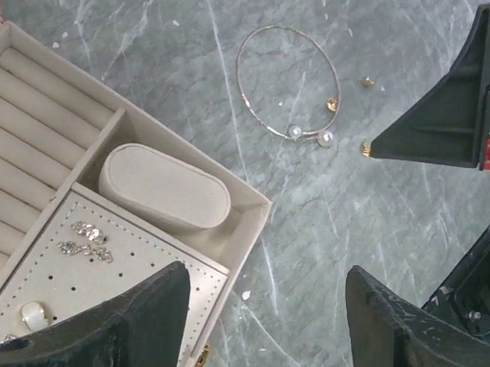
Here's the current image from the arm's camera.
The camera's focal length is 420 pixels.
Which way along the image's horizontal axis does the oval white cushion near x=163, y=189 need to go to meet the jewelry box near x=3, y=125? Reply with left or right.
left
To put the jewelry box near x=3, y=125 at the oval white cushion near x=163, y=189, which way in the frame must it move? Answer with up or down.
down
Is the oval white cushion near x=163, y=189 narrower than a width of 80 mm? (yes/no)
yes
